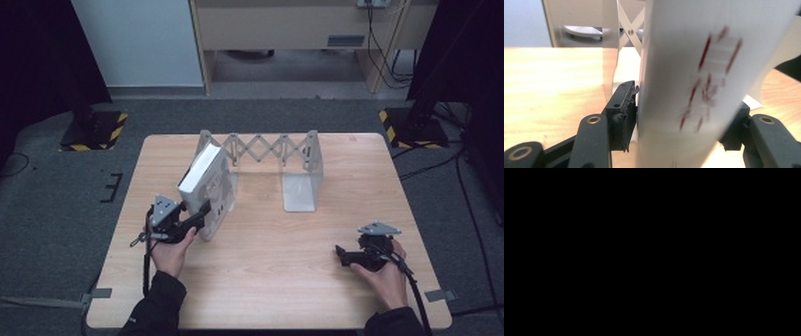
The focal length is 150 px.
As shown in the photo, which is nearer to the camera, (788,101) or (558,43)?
(788,101)

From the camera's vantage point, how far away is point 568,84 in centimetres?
27.6

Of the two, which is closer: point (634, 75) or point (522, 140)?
point (522, 140)

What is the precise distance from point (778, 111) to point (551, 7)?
142.3cm

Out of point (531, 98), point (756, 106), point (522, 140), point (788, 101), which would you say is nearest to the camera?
point (522, 140)

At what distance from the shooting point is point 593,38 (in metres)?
1.761

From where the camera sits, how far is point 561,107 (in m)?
0.230

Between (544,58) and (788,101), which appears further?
(788,101)

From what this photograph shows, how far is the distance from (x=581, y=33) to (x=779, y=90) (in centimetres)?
163.7

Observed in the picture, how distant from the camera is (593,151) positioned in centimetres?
5.2

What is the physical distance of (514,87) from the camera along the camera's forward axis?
24.8cm

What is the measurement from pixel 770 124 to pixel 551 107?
0.846 feet

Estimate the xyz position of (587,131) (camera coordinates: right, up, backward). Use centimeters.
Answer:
(-2.6, -1.9, -6.2)

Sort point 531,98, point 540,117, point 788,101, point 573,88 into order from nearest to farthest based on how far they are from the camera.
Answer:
point 540,117 < point 531,98 < point 573,88 < point 788,101

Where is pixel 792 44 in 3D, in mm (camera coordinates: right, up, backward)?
(245, 69, -268)

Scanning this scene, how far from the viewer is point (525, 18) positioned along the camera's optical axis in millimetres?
1088

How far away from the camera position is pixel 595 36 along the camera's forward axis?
1.675 metres

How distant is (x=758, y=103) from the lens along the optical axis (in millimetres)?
331

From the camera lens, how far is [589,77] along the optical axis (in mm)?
303

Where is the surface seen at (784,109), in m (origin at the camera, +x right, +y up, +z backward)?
(0.290, -0.057, -0.335)

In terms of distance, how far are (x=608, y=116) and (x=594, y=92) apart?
0.214 m

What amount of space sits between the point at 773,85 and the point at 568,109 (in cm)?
49.8

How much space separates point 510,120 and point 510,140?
35mm
